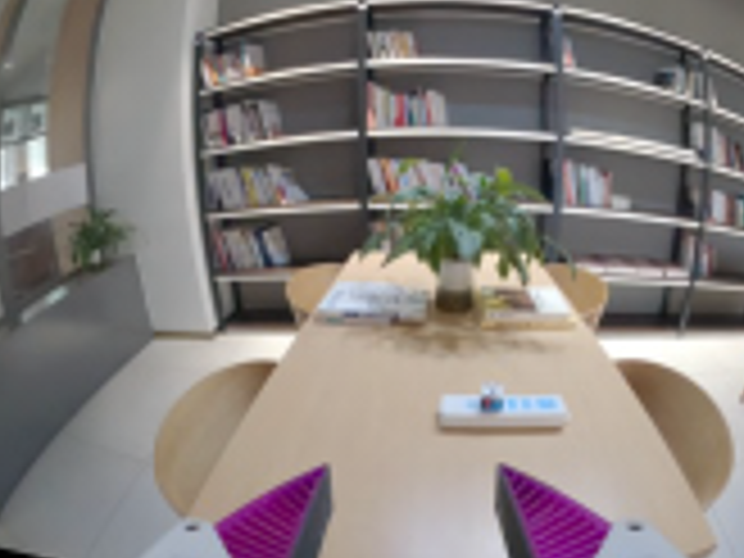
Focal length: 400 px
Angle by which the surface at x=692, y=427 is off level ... 59°
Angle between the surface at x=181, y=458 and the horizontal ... 58°
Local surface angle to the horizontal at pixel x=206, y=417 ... 56°
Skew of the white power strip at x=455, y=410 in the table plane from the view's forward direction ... 79°
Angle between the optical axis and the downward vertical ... 71°
